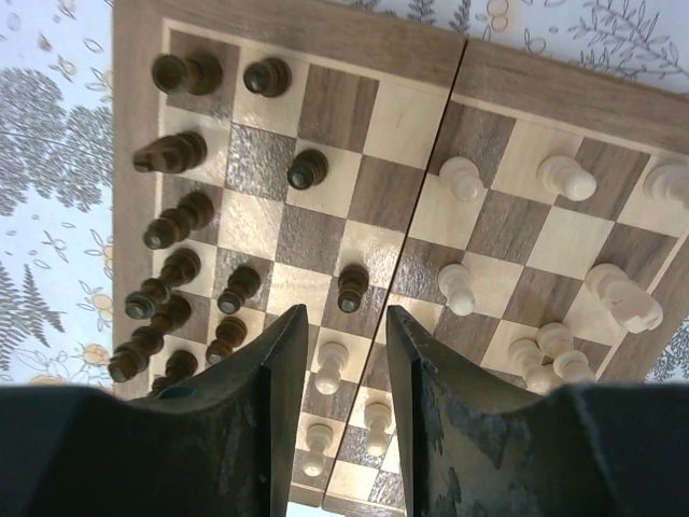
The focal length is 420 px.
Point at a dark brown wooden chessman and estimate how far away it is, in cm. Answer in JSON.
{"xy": [130, 360], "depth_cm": 18.3}
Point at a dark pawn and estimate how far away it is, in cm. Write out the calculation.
Pixel: (266, 78)
Edges: (261, 60), (272, 96)
Span in pixels = √((272 − 261)² + (96 − 60)²) = 38 px
Actual span ≈ 1.4 cm
Depth = focal length × actual span / span in pixels = 420 × 1.4 / 38 = 15.5 cm
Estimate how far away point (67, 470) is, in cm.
3.2
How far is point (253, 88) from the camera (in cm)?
15.4
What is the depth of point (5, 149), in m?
0.226
